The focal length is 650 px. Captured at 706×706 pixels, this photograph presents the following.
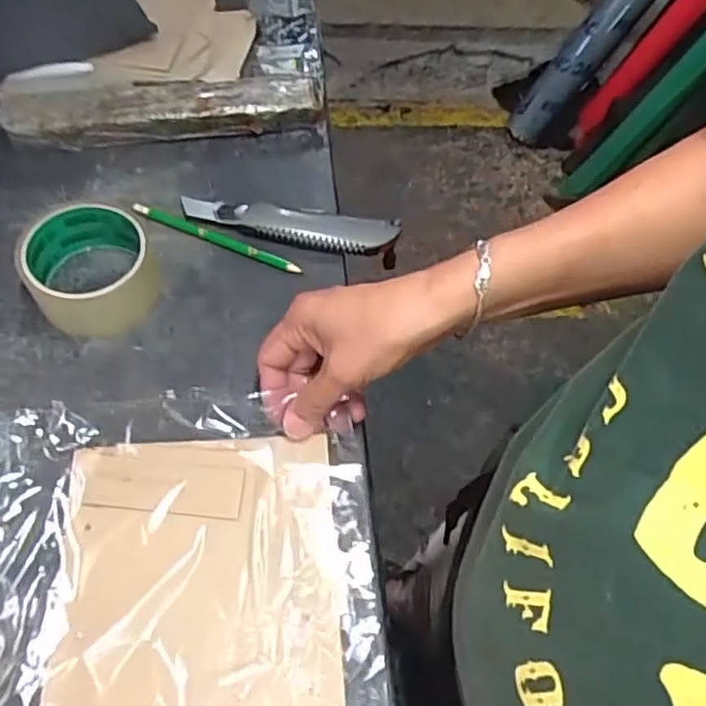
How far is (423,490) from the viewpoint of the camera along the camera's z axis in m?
1.403

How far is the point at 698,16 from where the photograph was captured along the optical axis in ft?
5.540

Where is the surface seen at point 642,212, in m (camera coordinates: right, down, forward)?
(0.160, -0.078, 0.359)

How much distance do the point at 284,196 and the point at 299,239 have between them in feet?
0.230

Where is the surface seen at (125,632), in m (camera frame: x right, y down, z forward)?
(-0.132, 0.162, 0.376)

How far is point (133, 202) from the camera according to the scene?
1.797 feet

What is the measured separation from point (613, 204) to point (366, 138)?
166.1 centimetres

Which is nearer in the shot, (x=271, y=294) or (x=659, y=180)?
(x=659, y=180)

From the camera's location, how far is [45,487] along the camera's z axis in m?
0.416

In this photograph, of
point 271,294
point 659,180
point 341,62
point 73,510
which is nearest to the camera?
point 659,180

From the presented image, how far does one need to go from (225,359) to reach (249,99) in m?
0.257

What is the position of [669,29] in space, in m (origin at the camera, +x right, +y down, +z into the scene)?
(0.840, -0.857, 1.718)

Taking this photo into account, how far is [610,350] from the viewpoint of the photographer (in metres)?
0.311

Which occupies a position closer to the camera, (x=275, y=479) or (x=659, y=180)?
(x=659, y=180)

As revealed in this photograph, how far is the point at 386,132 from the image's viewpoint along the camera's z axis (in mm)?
1941

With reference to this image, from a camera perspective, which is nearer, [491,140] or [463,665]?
[463,665]

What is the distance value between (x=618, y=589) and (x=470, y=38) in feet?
6.173

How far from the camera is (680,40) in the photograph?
5.523ft

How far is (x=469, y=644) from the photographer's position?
0.305 meters

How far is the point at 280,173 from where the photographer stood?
587mm

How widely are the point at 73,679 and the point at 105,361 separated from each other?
20.6cm

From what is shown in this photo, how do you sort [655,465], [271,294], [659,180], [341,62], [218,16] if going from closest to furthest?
1. [655,465]
2. [659,180]
3. [271,294]
4. [218,16]
5. [341,62]

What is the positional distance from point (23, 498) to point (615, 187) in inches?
16.10
